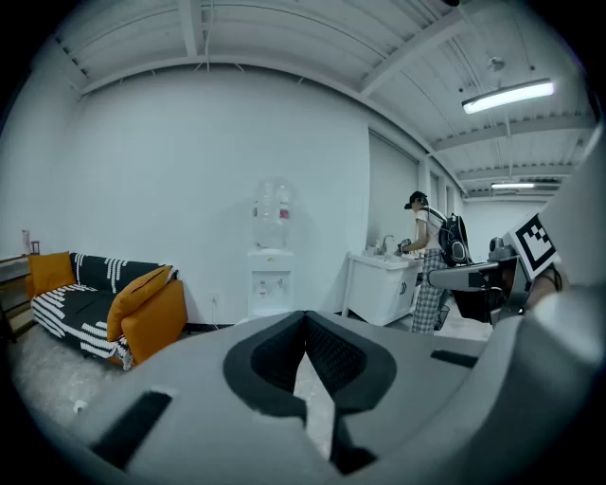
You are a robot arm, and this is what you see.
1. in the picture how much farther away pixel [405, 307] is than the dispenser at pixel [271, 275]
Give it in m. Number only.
0.47
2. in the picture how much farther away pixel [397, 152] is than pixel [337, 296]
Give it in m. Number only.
0.43
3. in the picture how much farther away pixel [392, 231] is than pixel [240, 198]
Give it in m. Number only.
0.84
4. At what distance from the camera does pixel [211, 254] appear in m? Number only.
1.05
